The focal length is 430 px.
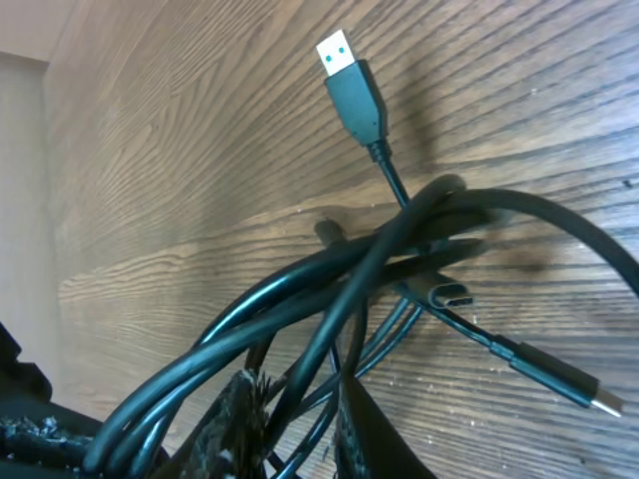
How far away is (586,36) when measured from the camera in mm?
141

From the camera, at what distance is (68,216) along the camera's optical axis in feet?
2.181

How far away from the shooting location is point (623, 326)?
0.454 ft

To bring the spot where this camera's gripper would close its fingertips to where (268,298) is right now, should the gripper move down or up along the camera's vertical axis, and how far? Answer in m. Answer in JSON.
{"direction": "up", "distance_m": 0.020}

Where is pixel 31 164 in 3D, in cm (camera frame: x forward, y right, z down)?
(75.9, -52.2, -13.6)

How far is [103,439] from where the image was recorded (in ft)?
0.320

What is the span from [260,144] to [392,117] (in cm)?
10.5

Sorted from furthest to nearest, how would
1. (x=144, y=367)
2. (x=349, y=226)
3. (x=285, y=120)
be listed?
(x=144, y=367)
(x=285, y=120)
(x=349, y=226)

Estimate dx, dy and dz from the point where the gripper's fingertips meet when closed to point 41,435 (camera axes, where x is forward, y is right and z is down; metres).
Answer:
(0.006, -0.063, 0.013)

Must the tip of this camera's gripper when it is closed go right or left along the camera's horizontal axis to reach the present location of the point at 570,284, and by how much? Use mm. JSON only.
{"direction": "right", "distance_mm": 88}

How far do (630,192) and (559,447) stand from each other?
0.296ft

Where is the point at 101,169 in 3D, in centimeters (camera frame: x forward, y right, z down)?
(52.9, -27.2, -8.7)

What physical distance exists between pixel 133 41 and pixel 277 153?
10.92 inches

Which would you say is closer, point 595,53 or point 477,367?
point 595,53

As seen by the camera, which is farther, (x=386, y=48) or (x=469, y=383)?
(x=386, y=48)

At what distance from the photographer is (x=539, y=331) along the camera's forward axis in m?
0.157

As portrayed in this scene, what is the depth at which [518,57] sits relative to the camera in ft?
0.517

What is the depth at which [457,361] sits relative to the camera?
181mm

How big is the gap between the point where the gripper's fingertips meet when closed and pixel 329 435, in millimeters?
162

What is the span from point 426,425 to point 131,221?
37.5 cm

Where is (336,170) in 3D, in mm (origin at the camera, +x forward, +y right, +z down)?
(228, 9, -36)

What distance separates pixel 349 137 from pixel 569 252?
0.114 metres

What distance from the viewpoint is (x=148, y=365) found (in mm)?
436

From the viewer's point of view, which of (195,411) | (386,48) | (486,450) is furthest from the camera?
(195,411)

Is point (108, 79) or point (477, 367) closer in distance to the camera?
point (477, 367)

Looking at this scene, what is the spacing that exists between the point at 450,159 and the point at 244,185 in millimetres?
154

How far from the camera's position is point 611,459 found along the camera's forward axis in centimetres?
14.2
